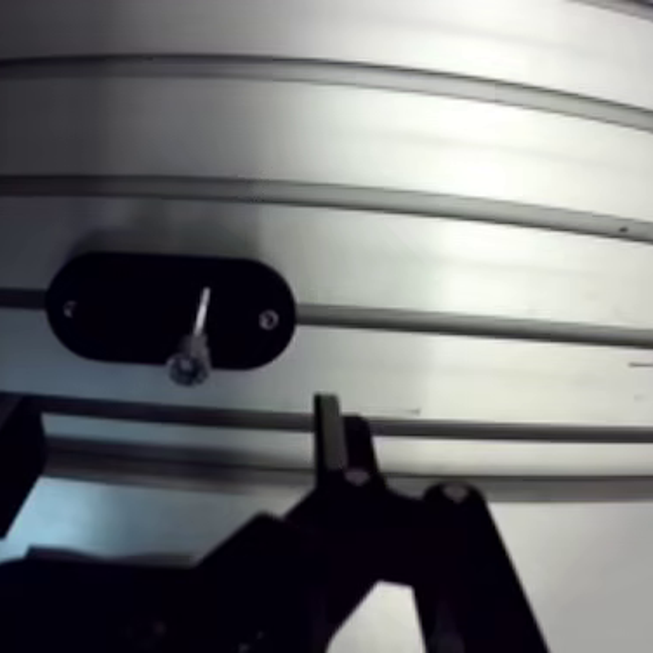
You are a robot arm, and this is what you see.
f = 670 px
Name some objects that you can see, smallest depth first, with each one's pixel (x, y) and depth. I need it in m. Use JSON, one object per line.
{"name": "metal screw", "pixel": [190, 365], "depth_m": 0.231}
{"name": "black oval plate", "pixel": [105, 306], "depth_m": 0.261}

